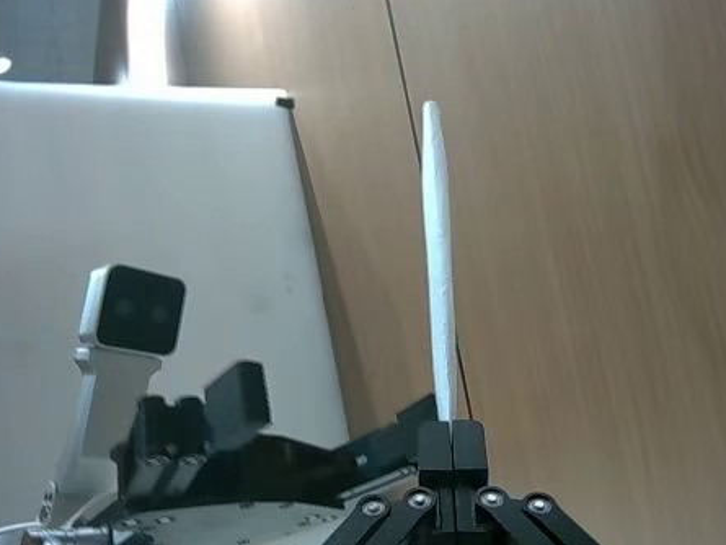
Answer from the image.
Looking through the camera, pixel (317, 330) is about 98.0 centimetres away.
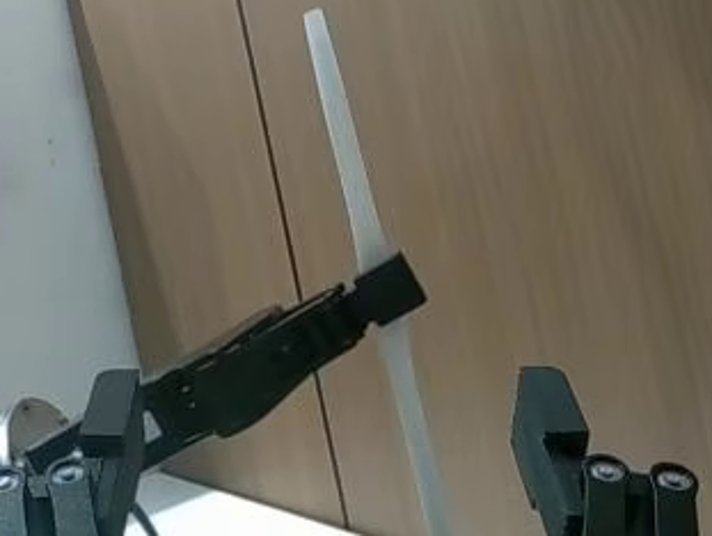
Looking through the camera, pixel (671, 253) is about 42.2 centimetres away.
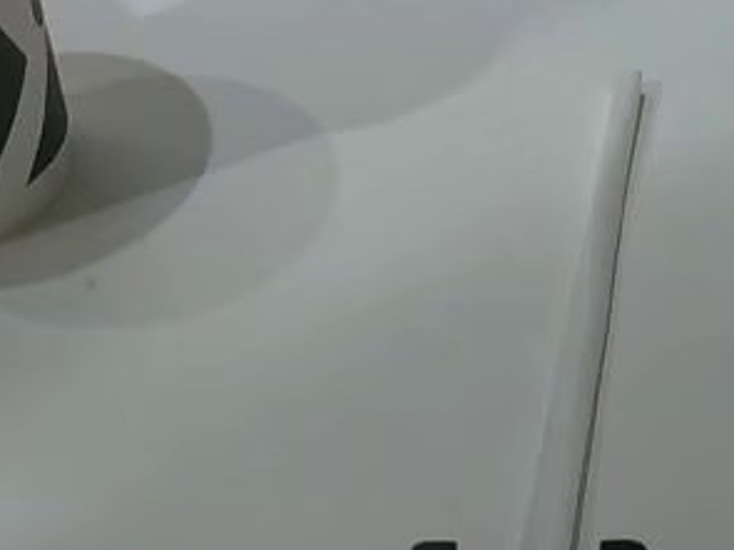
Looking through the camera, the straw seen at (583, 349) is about 21.8 centimetres away.
